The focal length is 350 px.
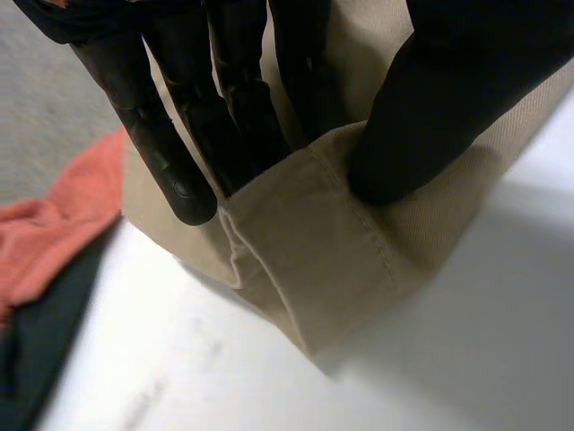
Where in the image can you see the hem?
(314, 233)

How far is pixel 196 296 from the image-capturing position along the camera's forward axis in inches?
9.35

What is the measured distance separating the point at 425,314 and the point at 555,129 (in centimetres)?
12.7

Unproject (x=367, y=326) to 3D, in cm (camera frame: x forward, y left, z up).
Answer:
(17.9, -4.0, -5.5)

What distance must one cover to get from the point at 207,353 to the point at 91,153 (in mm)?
342

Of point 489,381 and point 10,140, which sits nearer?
point 489,381

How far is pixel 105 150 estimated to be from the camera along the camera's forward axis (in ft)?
1.402

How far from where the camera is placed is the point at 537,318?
0.493 feet

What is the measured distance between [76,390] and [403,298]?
0.743ft

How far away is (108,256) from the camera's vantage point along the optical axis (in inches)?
12.04

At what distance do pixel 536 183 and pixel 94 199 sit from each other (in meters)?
0.383

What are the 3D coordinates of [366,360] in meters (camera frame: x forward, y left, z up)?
(0.170, -0.038, -0.069)

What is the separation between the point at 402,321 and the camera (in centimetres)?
17.3

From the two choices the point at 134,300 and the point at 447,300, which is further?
the point at 134,300

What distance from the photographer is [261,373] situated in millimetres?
189

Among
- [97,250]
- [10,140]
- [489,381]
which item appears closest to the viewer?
[489,381]

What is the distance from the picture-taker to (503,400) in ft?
0.462

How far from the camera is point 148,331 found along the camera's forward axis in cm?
24.0
